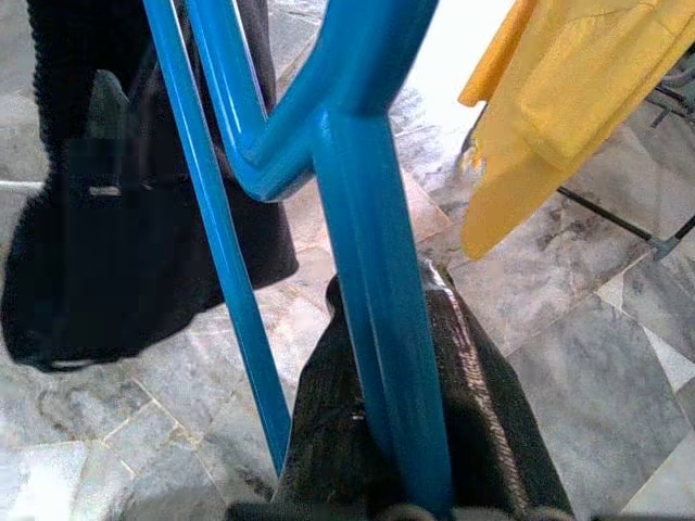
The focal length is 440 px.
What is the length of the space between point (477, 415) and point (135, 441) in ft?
2.402

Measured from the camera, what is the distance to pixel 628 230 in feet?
3.492

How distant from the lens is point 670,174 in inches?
48.09

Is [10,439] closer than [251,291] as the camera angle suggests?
No

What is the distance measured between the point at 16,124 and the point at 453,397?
1.179 metres

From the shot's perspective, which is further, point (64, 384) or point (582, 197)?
point (582, 197)

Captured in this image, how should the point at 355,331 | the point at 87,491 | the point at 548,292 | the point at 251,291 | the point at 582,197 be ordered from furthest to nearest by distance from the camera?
the point at 582,197
the point at 548,292
the point at 87,491
the point at 251,291
the point at 355,331

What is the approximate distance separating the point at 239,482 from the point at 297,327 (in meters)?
0.265

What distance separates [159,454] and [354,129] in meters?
0.726

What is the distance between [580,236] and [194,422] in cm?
91.3

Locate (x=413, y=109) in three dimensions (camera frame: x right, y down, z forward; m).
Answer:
(0.176, -0.403, 1.199)

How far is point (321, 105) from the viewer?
64 mm

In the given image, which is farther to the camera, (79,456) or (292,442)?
(79,456)

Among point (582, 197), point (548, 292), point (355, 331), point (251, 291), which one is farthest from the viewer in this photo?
point (582, 197)

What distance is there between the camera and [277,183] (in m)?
0.072

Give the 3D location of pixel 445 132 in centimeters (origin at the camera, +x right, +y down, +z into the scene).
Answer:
(25.8, -32.9, 116.8)

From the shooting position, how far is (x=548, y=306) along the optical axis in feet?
2.978

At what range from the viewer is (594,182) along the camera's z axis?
114.9cm

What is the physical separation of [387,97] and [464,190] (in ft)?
3.417

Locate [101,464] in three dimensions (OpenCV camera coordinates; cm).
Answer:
(-35.8, 30.1, 63.3)

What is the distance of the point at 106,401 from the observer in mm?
678

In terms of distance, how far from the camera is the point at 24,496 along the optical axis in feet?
1.968

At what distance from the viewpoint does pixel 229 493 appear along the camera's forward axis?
0.642 meters
